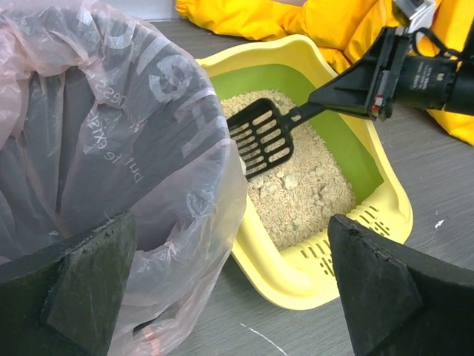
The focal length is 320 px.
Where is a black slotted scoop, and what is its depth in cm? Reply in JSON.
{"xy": [259, 126], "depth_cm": 46.5}
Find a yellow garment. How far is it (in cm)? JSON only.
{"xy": [342, 24], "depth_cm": 63.4}
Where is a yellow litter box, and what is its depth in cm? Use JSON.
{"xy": [281, 66], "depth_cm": 52.3}
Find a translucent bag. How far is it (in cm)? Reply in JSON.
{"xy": [76, 133], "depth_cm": 28.9}
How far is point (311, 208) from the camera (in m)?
0.50
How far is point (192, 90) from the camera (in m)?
0.24
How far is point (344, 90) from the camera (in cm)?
39.6
